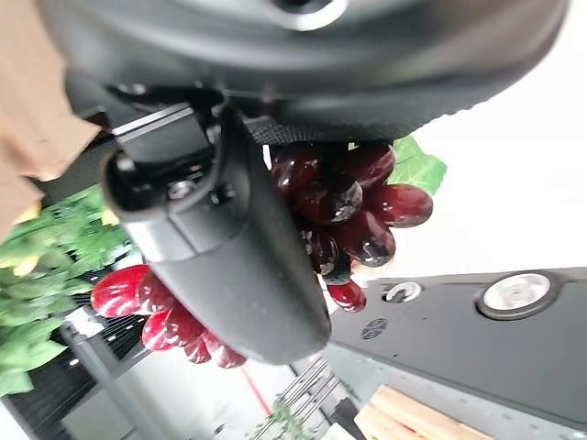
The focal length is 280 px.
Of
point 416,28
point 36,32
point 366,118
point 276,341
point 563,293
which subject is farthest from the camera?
point 563,293

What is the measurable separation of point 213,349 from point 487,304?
905 millimetres

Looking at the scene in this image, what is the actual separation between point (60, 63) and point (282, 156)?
0.527 ft

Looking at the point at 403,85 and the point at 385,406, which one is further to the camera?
the point at 385,406

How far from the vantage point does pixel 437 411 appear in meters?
0.625

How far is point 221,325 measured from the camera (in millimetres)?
75

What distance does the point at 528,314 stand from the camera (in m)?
0.665

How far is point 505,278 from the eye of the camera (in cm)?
75.1

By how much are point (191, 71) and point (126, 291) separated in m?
0.096

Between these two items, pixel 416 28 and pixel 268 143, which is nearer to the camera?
pixel 416 28

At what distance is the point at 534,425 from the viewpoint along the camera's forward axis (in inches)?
18.36

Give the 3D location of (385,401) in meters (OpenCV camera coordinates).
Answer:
(0.249, 0.468, 0.750)

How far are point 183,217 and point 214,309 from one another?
0.028 meters

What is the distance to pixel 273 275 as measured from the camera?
0.227ft

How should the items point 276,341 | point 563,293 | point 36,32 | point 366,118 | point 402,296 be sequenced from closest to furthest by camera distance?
point 366,118 → point 276,341 → point 36,32 → point 563,293 → point 402,296

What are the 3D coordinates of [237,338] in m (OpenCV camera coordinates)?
(-0.016, 0.032, 0.080)

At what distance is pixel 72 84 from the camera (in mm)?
51

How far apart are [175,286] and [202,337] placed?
0.185ft

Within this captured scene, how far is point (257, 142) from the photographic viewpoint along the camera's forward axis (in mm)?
69

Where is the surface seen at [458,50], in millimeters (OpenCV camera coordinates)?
(27, -29, 45)

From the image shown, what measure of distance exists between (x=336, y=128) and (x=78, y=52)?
5.2cm

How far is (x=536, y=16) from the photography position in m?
0.044
